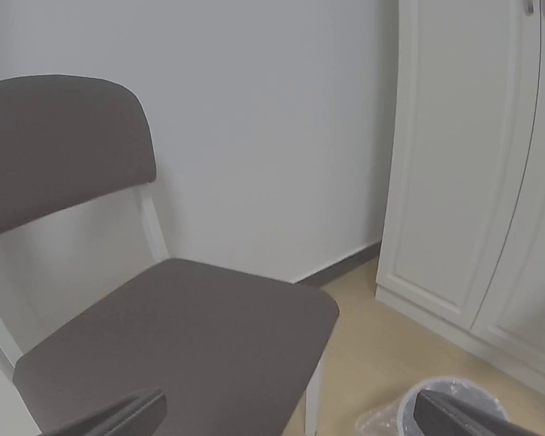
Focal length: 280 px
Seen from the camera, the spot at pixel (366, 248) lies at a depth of 1292 millimeters.
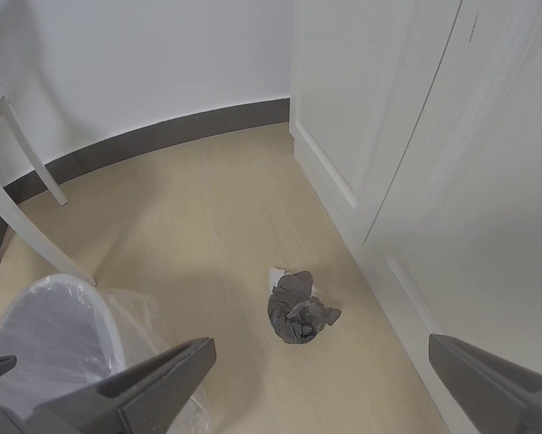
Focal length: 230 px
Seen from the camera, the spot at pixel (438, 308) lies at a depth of 229 millimeters.
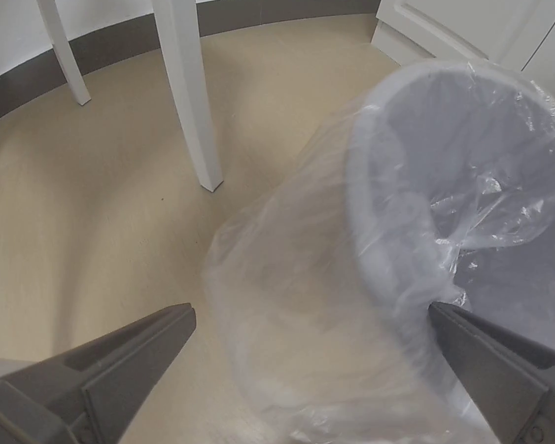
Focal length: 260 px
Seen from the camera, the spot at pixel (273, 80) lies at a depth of 488 millimeters.
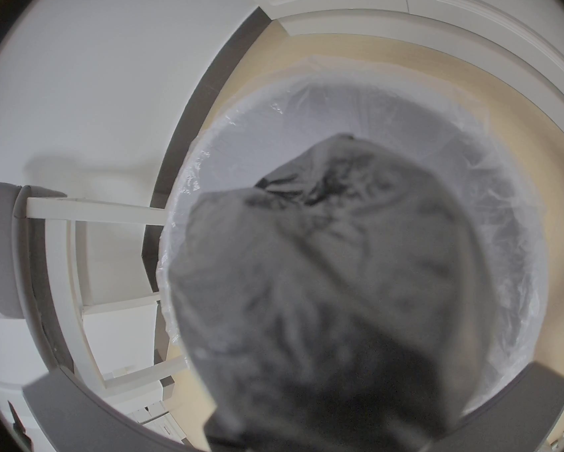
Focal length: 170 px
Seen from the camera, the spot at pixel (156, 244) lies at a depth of 740 millimeters.
